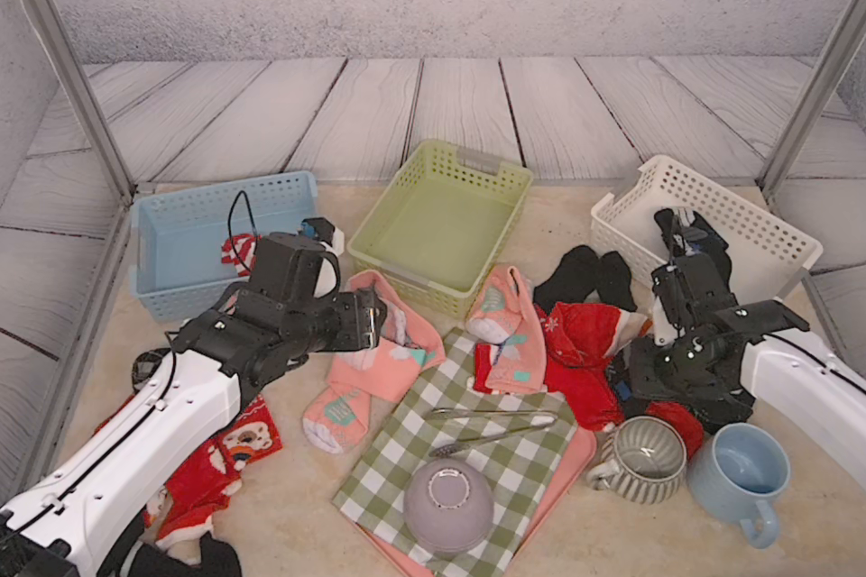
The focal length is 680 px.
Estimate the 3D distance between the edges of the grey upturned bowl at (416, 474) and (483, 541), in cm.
11.0
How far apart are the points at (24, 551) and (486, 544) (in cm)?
54.7
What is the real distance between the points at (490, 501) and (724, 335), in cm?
38.1
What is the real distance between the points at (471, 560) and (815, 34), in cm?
91.8
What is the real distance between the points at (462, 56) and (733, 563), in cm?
79.3
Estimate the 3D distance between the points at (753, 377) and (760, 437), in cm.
31.0
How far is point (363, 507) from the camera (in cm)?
85.5
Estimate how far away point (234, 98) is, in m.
1.146
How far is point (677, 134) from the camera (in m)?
1.199
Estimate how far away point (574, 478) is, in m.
0.876
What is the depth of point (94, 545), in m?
0.437
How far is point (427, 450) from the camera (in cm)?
90.2
